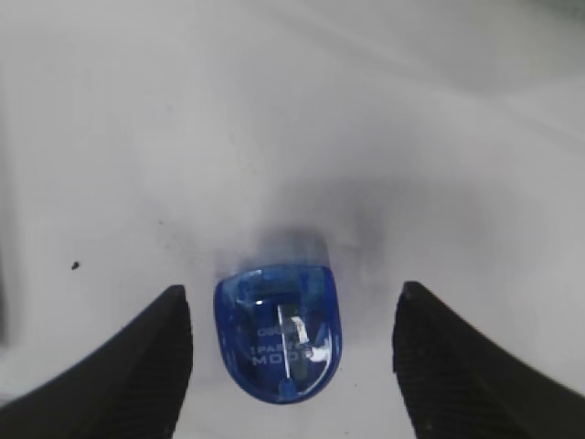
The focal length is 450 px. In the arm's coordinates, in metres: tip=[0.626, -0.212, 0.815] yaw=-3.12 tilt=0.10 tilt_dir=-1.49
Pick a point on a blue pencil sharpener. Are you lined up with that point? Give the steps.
Blue pencil sharpener: at (279, 326)
Where the gripper would land: (289, 280)
Error right in the picture ≈ -0.002 m
Error up in the picture ≈ -0.012 m
Picture right, in the arm's axes = (cos(yaw), sin(yaw)) = (cos(-3.12), sin(-3.12)) = (-1.000, -0.022)
Picture up, in the arm's axes = (-sin(yaw), cos(yaw)) = (0.022, -1.000)
Move = error right × picture right + error up × picture up = -0.002 × (-1.000, -0.022) + (-0.012) × (0.022, -1.000) = (0.002, 0.012) m
Target = tip + move = (0.626, -0.212) + (0.002, 0.012) = (0.628, -0.200) m
Distance to move = √(0.002² + 0.012²) = 0.012 m
Lined up (within 0.02 m)? 0.012 < 0.02, so yes
